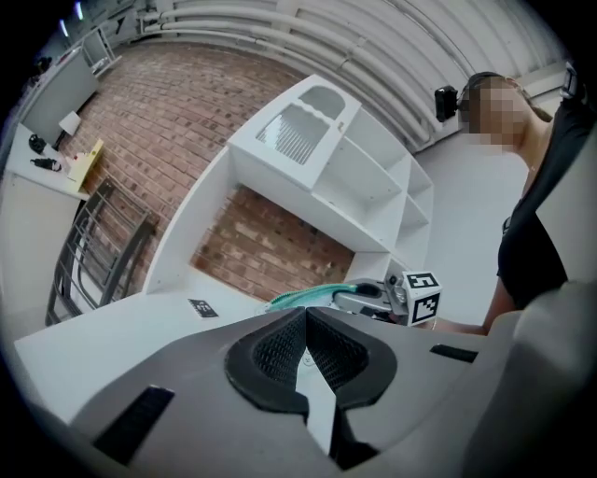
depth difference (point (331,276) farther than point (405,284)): 0.560 m
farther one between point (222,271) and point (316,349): point (222,271)
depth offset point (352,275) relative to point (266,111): 0.276 m
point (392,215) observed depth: 0.589 m
